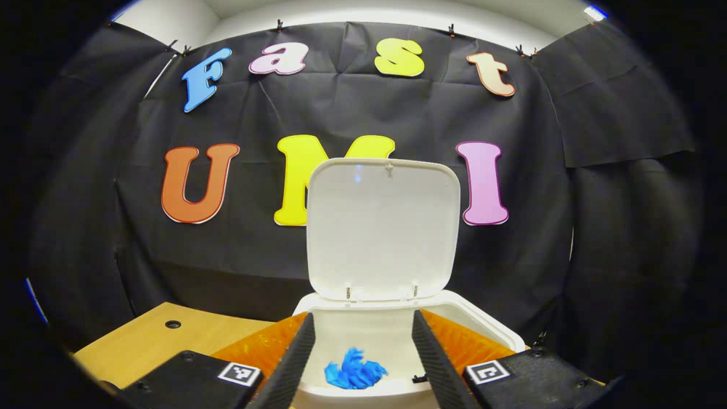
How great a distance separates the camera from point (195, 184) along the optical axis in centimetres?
57.4

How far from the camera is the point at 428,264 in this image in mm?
269

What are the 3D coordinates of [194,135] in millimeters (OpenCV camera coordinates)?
(-562, -272, 591)

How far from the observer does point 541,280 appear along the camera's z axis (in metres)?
0.566

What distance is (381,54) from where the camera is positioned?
0.671 m

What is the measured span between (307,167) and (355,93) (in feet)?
1.021

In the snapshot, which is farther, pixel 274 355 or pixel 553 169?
pixel 553 169

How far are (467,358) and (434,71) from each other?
90.1cm

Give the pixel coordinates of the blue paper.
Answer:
[353,372]

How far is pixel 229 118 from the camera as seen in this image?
609mm

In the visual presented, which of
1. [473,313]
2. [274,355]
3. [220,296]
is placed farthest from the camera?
[220,296]

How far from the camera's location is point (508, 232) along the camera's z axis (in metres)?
0.630

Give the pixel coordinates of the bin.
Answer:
(406,393)

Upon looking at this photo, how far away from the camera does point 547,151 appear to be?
0.604 metres

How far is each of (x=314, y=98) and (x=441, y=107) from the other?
0.408 metres

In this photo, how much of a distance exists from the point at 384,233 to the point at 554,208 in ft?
2.272

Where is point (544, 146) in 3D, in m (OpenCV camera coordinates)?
(0.635, -0.247, 0.612)

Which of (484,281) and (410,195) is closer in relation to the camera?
(410,195)

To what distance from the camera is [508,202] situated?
0.639m
